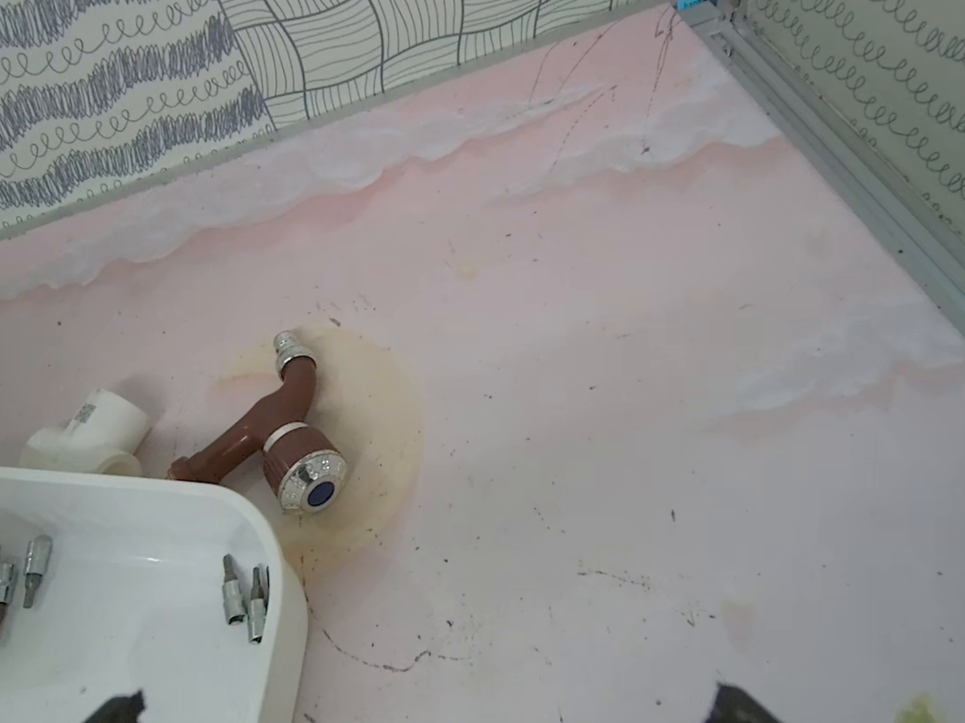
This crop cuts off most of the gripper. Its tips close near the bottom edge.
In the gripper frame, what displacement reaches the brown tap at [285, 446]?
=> left: 0.069 m, down: 0.073 m, forward: 0.193 m
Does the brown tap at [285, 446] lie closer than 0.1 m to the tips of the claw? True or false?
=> false
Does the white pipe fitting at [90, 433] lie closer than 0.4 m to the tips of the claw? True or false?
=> true
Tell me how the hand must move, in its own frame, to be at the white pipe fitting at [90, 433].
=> left: 0.184 m, down: 0.083 m, forward: 0.220 m
